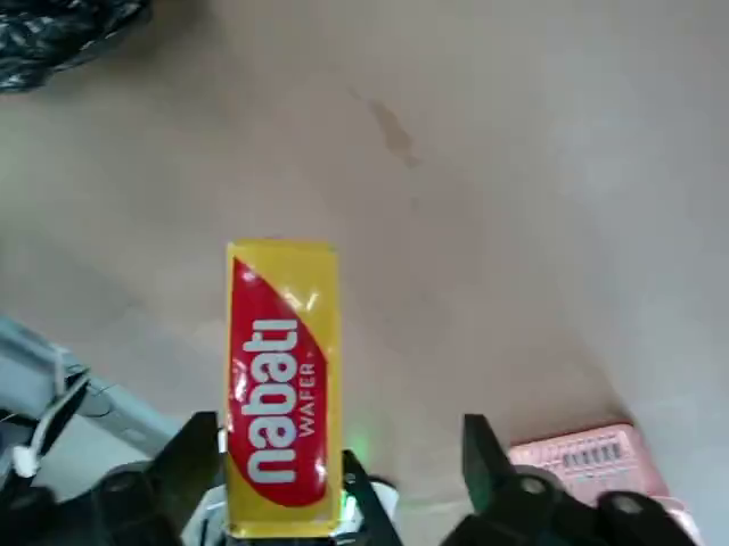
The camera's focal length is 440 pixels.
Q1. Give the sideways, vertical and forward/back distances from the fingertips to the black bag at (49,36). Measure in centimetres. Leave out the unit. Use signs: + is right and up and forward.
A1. [-27.2, 23.1, 25.3]

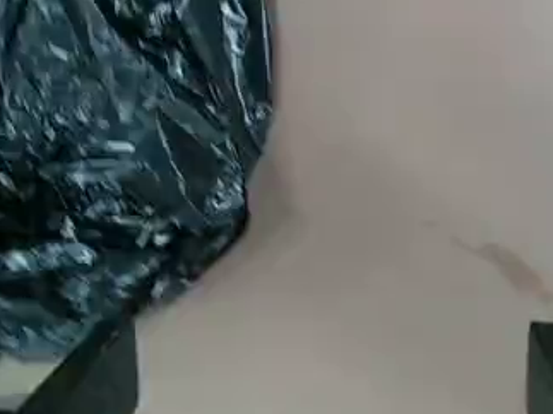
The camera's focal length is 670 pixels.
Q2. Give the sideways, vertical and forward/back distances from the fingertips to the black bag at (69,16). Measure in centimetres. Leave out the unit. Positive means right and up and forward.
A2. [-18.9, 7.9, 27.4]

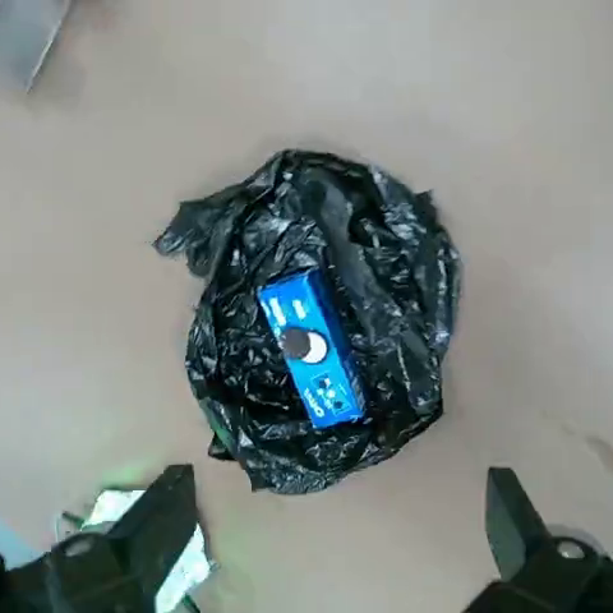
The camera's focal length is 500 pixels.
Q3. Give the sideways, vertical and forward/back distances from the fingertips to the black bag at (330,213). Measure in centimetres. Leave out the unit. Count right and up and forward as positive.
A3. [-3.7, 10.5, 34.7]

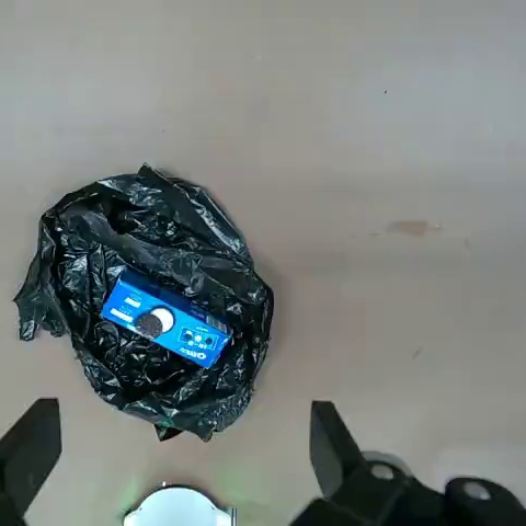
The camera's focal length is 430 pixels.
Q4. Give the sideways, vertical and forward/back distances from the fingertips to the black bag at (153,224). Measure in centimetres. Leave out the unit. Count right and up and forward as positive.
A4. [-6.7, 5.9, 37.6]

